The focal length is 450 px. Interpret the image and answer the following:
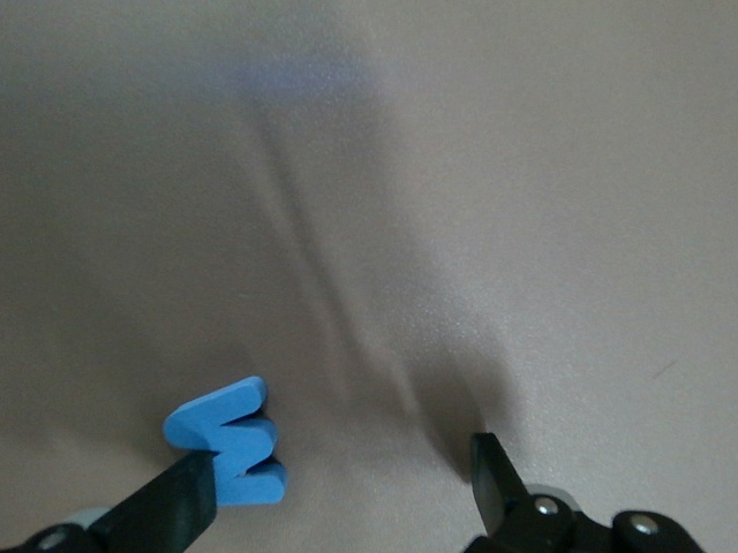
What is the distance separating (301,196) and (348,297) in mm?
36

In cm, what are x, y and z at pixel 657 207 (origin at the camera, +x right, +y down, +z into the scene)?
(9.6, -2.4, 14.8)

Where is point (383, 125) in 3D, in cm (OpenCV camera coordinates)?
(0.4, -4.9, 14.3)

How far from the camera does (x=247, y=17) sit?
14.0cm

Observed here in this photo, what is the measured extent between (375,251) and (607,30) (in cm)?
10.6

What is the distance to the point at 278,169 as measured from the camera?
142 mm

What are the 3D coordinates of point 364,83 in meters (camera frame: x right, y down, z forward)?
(-0.002, -0.063, 0.143)

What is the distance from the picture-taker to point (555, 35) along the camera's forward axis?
145mm

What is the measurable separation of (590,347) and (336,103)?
0.382ft

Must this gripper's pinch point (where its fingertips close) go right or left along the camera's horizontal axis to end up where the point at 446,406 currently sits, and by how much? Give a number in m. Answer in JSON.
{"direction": "right", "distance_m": 0.036}

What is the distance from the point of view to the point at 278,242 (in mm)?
143

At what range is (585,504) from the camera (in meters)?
0.151

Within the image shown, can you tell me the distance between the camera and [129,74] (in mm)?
139

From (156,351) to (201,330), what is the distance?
0.052 feet

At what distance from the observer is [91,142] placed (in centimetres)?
13.9

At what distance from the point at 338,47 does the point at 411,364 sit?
10.5 cm

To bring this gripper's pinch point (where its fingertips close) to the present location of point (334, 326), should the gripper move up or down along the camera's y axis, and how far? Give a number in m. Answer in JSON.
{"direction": "up", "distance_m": 0.044}

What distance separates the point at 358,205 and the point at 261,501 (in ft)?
0.322

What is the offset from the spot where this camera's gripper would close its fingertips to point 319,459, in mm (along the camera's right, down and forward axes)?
(-6, 0, -18)

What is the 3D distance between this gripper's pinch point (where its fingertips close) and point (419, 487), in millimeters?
33

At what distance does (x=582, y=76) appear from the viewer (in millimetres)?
146

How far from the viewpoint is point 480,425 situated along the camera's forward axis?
148 mm
